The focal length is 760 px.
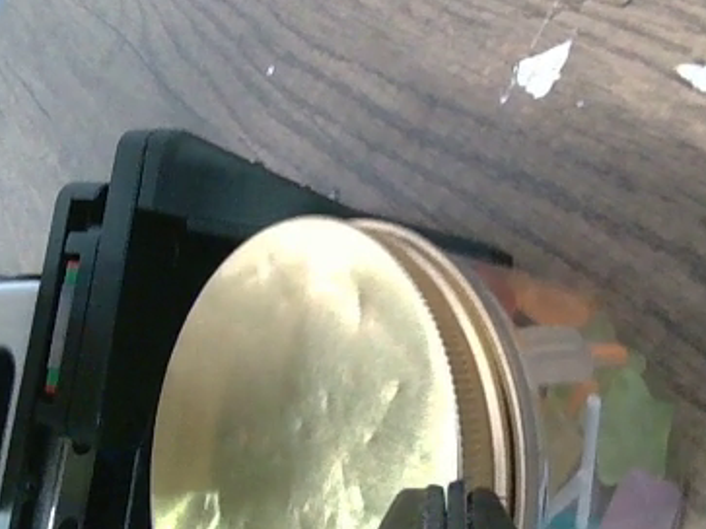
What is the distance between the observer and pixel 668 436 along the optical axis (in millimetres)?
139

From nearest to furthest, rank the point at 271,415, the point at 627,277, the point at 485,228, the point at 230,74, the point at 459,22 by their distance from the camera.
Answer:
the point at 271,415, the point at 627,277, the point at 485,228, the point at 459,22, the point at 230,74

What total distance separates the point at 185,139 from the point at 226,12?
0.160 m

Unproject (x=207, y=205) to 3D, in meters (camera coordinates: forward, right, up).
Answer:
(0.168, -0.031, 0.013)

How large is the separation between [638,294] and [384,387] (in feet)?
0.230

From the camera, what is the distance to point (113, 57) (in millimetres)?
391

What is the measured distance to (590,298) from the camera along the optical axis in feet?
0.531

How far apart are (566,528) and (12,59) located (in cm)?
50.3

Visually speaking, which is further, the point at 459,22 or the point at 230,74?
the point at 230,74

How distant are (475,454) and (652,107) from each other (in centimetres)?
9.6

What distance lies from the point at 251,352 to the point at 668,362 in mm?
81

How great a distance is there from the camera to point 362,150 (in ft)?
0.757

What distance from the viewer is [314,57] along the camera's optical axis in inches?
10.25

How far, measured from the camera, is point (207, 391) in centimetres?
14.1

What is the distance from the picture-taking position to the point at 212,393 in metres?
0.140

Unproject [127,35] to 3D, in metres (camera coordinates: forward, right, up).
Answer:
(0.384, -0.110, 0.112)

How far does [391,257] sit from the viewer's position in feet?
0.378

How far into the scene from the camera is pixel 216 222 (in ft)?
0.548

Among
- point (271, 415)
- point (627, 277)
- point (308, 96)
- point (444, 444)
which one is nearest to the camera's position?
point (444, 444)

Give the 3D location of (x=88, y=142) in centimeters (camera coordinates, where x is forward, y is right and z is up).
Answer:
(39.2, -13.1, 6.1)

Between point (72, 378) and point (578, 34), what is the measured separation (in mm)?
141

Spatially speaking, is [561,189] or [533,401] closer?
[533,401]

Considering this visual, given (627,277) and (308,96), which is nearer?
(627,277)
